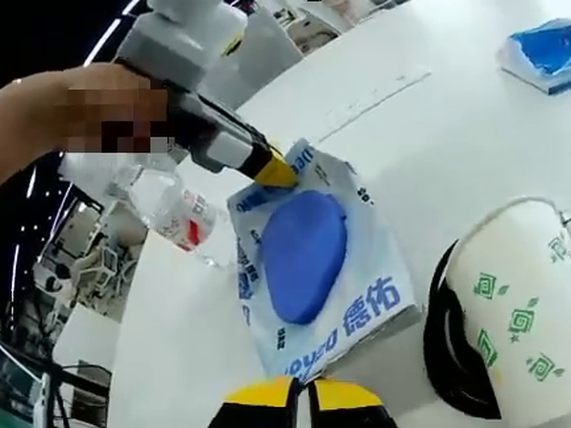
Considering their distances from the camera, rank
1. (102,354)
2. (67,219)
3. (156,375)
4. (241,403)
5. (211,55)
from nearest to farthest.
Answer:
(241,403)
(211,55)
(156,375)
(102,354)
(67,219)

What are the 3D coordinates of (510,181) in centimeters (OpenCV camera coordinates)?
(17.5, -3.4, 16.7)

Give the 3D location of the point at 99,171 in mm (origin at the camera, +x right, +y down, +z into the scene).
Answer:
(-3439, -904, 4325)

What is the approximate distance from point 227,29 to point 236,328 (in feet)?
0.887

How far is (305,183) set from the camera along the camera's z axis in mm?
243

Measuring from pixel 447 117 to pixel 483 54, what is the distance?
0.562 ft

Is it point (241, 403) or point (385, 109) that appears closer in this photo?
point (241, 403)

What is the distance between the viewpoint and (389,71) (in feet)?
1.313

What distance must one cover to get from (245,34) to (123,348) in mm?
1071

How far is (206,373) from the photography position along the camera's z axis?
25.9 centimetres

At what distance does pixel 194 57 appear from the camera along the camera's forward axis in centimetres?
15.4

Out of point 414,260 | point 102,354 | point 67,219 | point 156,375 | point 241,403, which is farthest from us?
point 67,219

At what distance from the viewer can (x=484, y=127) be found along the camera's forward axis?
0.700 ft

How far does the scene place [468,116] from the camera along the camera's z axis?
0.235 m

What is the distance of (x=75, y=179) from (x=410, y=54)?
5.810 meters

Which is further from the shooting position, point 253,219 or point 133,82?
point 253,219

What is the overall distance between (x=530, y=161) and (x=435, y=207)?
99mm

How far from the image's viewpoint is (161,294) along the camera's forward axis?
17.87 inches

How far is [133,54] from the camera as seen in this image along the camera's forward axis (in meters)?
0.142

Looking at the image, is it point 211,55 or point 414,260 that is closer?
point 211,55

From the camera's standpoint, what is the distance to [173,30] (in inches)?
5.55

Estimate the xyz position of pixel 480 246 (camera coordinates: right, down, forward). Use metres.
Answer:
(0.080, 0.011, 0.094)
